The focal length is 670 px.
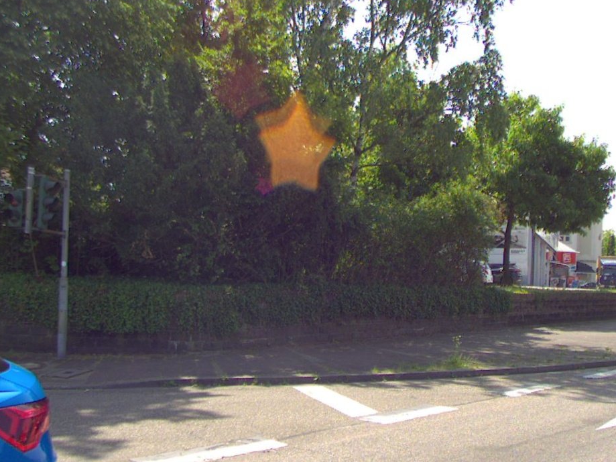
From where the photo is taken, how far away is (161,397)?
887 cm

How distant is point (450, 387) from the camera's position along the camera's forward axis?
1004 cm

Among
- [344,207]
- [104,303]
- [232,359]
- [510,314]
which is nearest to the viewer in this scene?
[232,359]

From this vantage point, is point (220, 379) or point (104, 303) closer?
point (220, 379)

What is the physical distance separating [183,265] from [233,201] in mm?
2220

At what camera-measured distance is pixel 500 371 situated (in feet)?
39.5

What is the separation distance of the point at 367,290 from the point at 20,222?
327 inches

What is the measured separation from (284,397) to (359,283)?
8.19 metres

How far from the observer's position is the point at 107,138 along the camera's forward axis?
14291 mm

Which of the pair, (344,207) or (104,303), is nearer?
(104,303)

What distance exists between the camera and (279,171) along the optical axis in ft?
47.6

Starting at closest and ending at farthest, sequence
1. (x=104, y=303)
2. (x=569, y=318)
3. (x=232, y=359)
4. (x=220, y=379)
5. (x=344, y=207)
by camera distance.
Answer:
1. (x=220, y=379)
2. (x=232, y=359)
3. (x=104, y=303)
4. (x=344, y=207)
5. (x=569, y=318)

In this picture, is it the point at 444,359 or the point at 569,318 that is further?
the point at 569,318

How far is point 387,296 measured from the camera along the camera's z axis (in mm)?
17336

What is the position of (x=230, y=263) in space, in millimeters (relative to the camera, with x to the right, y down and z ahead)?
(-1734, 706, 14685)

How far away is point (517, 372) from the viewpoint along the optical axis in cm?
1209

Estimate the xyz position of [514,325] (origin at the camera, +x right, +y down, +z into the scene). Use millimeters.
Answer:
(6713, 2967, 21722)

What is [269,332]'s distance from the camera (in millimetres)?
14524

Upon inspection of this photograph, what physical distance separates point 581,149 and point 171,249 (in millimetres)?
17474

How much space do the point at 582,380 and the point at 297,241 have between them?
7.95 meters

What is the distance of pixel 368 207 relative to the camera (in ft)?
55.9

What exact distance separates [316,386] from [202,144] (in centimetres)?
587

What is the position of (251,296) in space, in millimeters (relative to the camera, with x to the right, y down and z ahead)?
(-1226, 1350, 14164)
